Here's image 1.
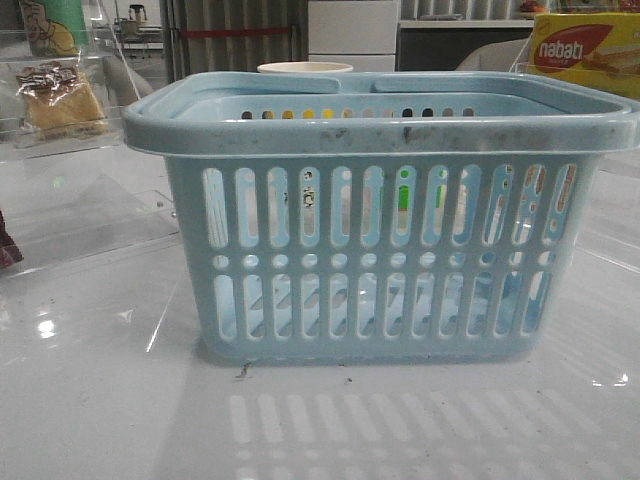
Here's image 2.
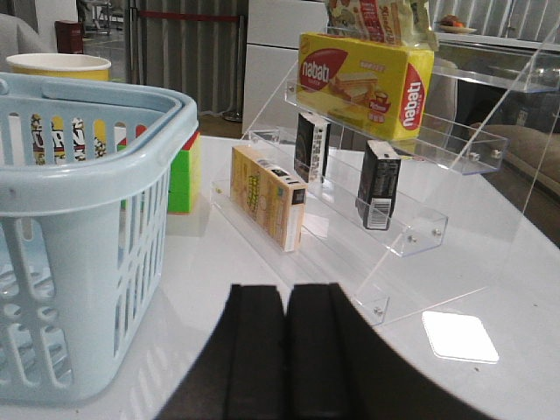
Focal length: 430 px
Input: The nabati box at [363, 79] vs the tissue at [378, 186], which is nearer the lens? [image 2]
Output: tissue
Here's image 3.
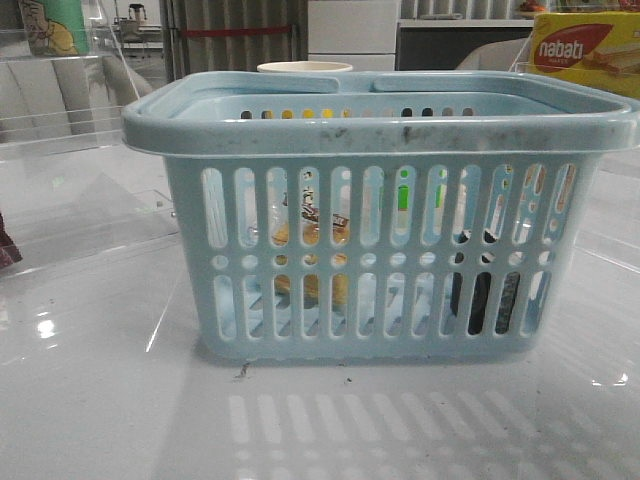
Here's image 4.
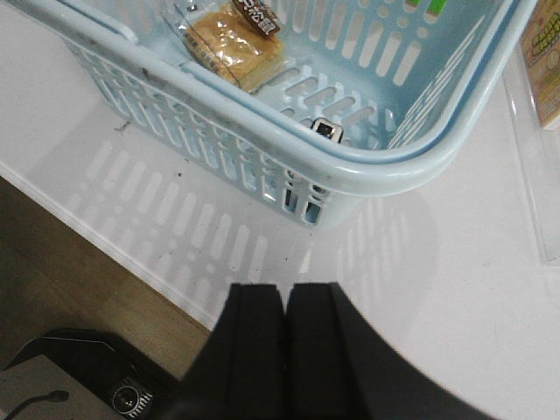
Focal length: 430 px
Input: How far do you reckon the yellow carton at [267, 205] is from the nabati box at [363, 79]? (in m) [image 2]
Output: 0.179
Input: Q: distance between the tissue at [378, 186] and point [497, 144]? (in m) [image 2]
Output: 0.110
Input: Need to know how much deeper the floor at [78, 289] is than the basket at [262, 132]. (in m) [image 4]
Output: 0.929
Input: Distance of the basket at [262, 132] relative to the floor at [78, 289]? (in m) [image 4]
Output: 1.095
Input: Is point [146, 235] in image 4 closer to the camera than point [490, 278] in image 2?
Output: yes
